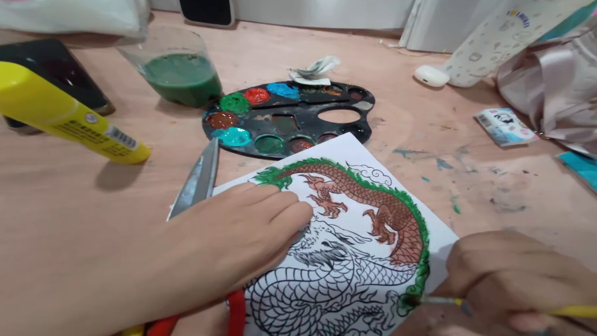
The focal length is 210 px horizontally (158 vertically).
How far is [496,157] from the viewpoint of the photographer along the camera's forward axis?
25.5cm

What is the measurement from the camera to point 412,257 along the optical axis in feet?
0.624

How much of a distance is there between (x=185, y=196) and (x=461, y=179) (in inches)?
11.43

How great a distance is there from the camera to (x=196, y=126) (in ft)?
0.781

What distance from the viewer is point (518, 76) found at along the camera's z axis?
0.277 meters

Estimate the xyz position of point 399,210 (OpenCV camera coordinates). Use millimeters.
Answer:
(102, 57, 208)

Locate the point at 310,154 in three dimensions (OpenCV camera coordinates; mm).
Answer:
(13, -20, 224)

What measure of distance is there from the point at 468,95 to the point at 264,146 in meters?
0.357

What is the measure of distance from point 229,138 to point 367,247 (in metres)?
0.195

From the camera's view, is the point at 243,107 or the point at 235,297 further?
the point at 243,107

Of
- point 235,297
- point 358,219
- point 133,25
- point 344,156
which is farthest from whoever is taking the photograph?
point 133,25

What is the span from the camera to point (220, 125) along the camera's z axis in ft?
0.764

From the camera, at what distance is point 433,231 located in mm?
201

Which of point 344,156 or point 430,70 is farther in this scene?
point 430,70

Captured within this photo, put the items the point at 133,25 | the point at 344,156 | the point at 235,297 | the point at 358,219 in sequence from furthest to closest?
the point at 133,25 → the point at 344,156 → the point at 358,219 → the point at 235,297

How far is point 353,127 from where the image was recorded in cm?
24.5

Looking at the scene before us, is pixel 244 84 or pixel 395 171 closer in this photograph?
pixel 395 171

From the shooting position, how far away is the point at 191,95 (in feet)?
0.759

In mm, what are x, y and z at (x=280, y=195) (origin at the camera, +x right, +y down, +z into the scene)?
(-14, 29, 177)

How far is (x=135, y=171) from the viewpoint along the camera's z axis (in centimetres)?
21.2

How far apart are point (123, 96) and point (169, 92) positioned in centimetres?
6.8

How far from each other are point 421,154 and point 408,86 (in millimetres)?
161

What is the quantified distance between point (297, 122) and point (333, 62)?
0.120 meters
